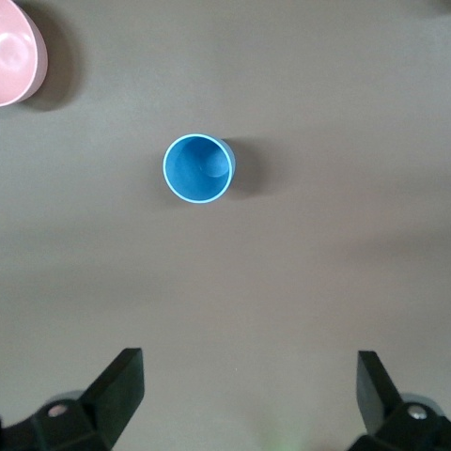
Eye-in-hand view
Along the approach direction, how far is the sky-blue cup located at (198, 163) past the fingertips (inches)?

14.1 in.

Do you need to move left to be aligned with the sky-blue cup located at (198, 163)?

Yes.

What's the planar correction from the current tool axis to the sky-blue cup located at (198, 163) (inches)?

Left 3.8 in; up 4.2 in.

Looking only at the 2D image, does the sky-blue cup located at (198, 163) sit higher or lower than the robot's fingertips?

Higher.

